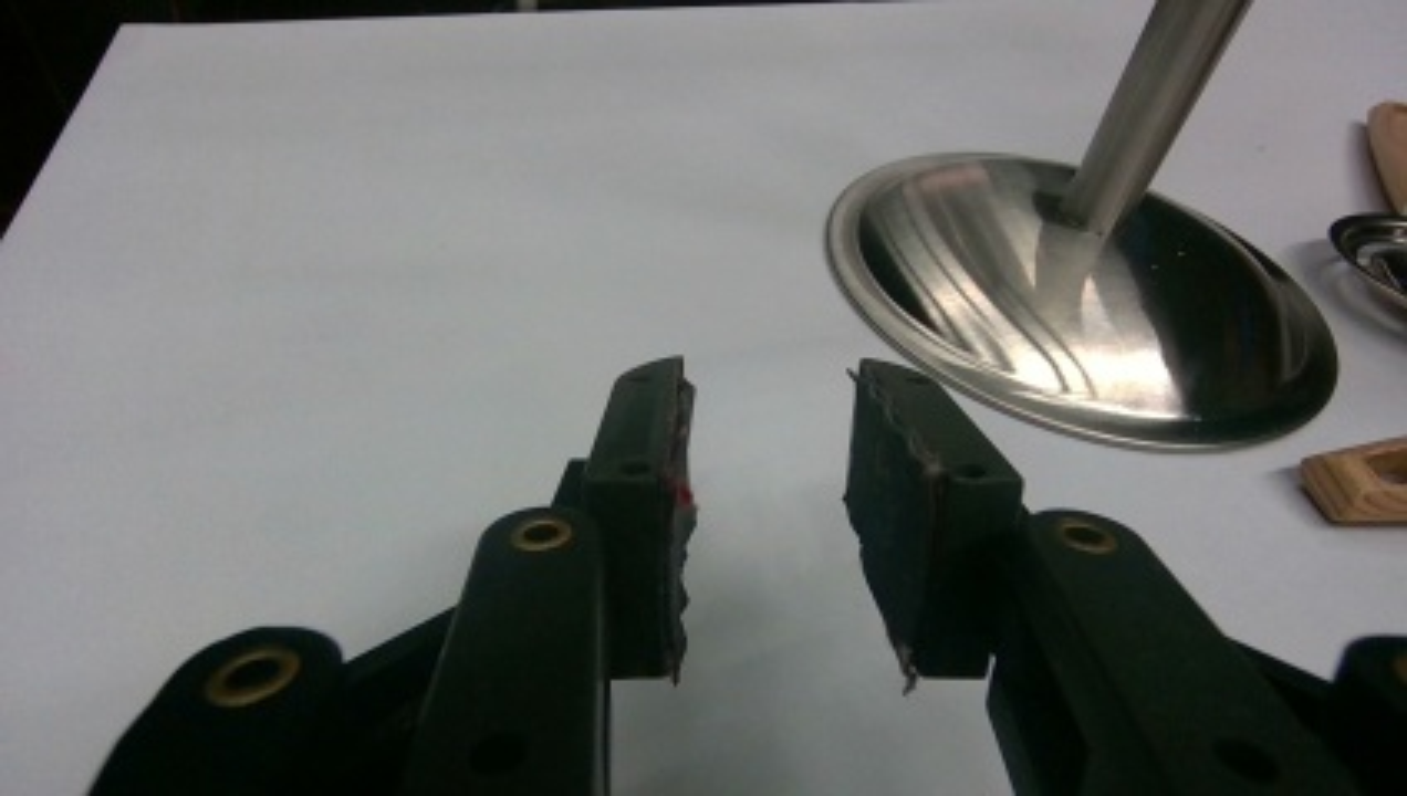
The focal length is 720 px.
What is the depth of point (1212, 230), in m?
0.230
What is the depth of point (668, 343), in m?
0.188
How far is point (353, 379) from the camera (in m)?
0.171
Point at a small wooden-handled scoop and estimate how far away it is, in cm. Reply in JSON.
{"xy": [1355, 475], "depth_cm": 15.5}
